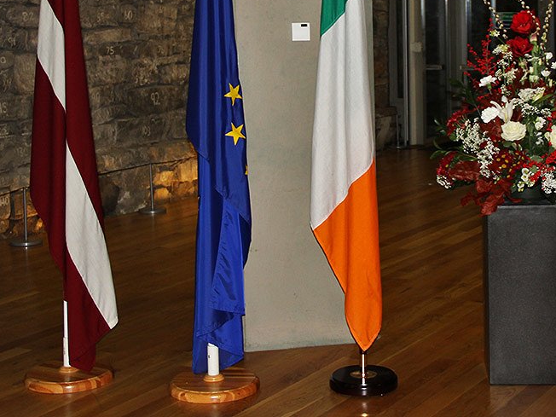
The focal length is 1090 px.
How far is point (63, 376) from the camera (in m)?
4.641
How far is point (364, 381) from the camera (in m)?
4.500
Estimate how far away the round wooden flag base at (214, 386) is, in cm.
447.7
